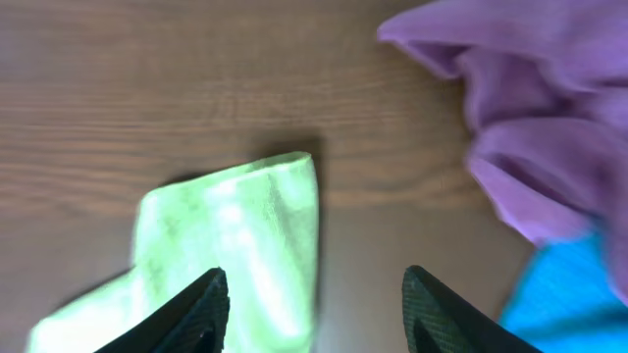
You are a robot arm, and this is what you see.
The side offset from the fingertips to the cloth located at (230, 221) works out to 3 in left.
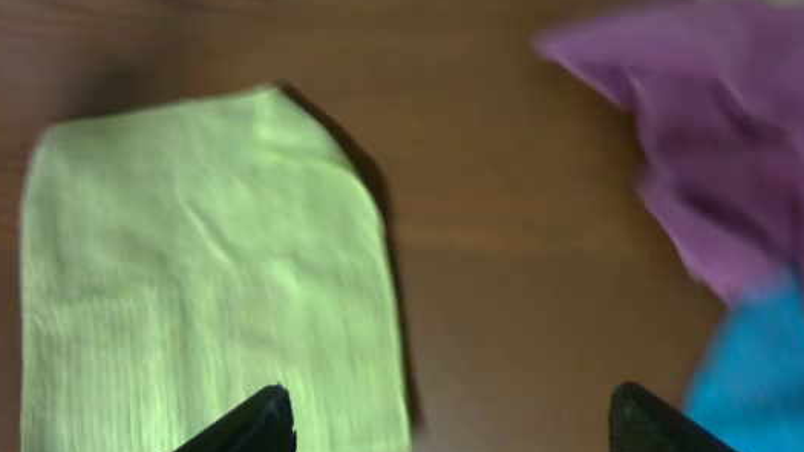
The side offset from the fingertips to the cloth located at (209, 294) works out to 7 in left.
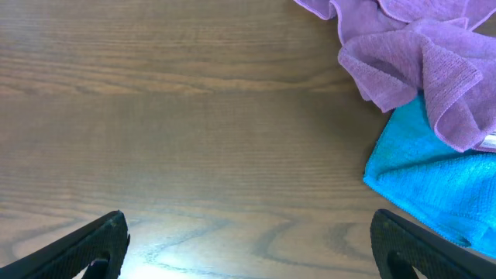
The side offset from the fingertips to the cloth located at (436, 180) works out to 9 in right.
